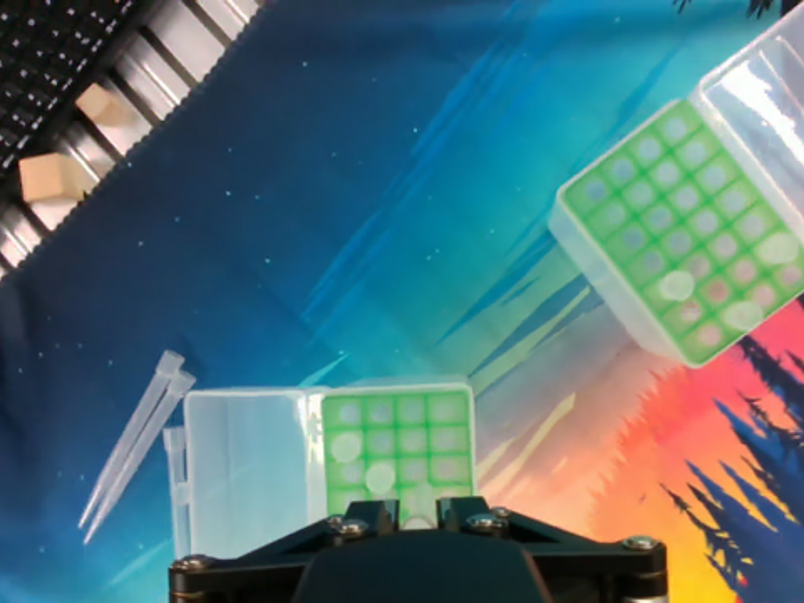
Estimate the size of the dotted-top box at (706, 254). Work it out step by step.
True size: about 12.0 cm
Opposite edges: (620, 145), (759, 321)
Size in the image = sqrt((759 - 620)^2 + (321 - 145)^2) = 224 px
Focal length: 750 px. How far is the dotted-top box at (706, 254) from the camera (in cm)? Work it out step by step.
Depth = focal length * true size / size in the image = 750 * 12.0 / 224 = 40.2 cm
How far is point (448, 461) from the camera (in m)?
0.424
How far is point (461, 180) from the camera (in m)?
0.557
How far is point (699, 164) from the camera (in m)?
0.414
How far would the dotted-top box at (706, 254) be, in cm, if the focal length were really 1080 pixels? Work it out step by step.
Depth = focal length * true size / size in the image = 1080 * 12.0 / 224 = 57.9 cm
